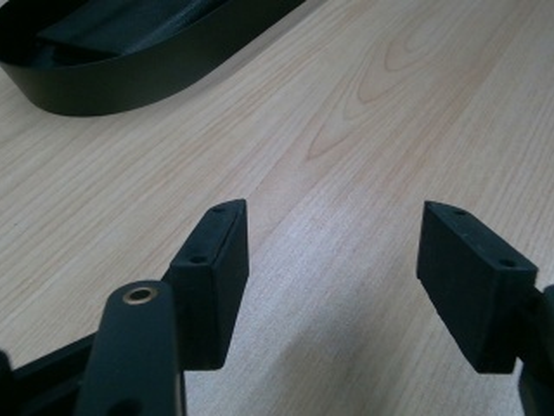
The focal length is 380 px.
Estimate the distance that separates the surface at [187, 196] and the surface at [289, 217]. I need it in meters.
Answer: 0.048
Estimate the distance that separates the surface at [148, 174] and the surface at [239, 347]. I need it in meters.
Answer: 0.098
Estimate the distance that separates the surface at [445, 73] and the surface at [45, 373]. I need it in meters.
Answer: 0.206
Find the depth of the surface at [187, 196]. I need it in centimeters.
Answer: 17.0
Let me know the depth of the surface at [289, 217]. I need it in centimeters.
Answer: 15.4
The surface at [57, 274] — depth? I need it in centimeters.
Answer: 15.6
